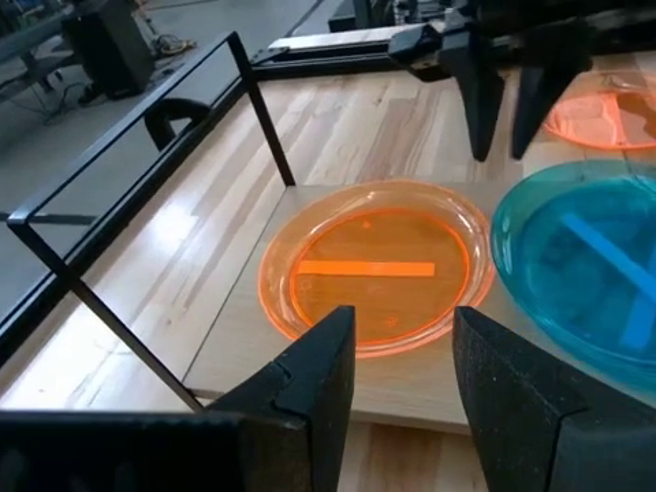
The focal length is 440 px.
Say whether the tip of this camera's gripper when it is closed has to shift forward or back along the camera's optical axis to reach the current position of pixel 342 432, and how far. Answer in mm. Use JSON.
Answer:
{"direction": "back", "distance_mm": 24}

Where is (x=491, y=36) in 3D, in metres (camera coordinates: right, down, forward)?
(0.108, -0.138, 0.283)

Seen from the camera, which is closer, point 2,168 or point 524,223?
point 524,223

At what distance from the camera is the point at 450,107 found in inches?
21.64

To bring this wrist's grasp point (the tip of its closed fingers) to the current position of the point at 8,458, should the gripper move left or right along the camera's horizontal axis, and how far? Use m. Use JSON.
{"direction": "left", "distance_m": 0.045}

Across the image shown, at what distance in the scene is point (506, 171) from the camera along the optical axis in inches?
16.87

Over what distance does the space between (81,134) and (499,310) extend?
3.777 m

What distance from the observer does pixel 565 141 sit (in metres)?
0.440

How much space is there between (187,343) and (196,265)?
0.305 feet

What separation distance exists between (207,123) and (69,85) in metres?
4.383

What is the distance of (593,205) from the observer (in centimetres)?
29.3

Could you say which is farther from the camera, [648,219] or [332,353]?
[648,219]

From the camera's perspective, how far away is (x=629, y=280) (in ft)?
0.828

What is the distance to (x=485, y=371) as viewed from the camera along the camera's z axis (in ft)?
0.261

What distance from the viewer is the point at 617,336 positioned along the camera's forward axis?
0.229 m

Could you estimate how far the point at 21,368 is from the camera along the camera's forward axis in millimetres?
391

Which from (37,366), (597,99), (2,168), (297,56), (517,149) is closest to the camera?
(517,149)

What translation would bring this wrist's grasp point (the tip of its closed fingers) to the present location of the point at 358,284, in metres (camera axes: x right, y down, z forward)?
(0.001, 0.007, 0.196)

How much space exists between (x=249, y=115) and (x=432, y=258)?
1.468 ft

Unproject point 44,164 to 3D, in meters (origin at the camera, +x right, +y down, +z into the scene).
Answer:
(-1.904, -0.549, 3.163)

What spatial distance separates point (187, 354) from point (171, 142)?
1.131 ft

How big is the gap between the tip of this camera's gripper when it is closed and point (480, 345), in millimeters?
27

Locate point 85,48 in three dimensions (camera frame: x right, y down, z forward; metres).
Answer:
(-1.855, -1.519, 3.579)

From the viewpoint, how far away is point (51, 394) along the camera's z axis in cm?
36.3

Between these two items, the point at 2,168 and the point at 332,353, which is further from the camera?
the point at 2,168

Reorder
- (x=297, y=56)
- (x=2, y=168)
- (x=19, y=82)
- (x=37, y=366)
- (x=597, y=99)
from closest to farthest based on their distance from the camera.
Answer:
(x=37, y=366)
(x=597, y=99)
(x=297, y=56)
(x=2, y=168)
(x=19, y=82)

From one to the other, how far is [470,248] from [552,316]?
0.072 metres
